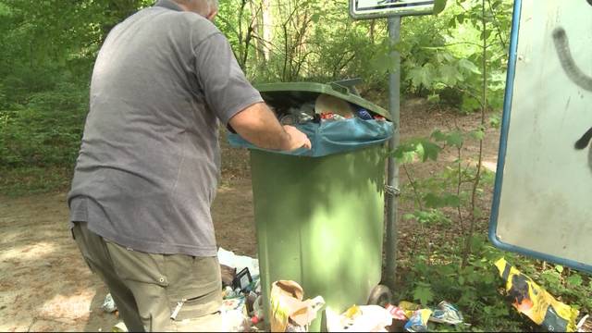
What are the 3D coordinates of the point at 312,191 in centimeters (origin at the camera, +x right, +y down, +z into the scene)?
(8, 13, 245)

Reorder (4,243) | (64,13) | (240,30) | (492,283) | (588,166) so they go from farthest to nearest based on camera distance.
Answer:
(240,30) → (64,13) → (4,243) → (492,283) → (588,166)

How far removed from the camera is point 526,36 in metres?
2.45

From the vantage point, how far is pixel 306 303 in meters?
2.31

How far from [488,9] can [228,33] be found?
581 cm

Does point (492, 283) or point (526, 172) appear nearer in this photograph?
point (526, 172)

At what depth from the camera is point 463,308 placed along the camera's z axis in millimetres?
2918

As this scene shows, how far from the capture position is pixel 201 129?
1899mm

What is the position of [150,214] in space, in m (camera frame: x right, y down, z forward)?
(-0.54, 0.18, 1.79)

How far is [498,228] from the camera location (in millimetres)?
2666

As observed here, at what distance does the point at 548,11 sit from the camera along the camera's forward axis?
2.38 m

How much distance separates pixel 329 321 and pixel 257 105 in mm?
1236

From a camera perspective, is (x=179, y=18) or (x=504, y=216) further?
(x=504, y=216)

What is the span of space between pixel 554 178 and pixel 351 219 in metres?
1.06

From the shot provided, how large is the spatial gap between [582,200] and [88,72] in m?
6.56

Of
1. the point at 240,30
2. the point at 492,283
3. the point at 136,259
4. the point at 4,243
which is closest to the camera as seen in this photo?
the point at 136,259

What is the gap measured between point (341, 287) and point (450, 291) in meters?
0.84

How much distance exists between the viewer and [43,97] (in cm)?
691

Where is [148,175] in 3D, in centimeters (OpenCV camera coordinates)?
(-54, 3, 178)

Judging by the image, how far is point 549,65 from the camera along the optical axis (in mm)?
2408

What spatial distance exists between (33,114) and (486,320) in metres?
6.48

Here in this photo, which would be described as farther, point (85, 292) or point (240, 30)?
point (240, 30)

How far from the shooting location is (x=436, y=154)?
2686 millimetres
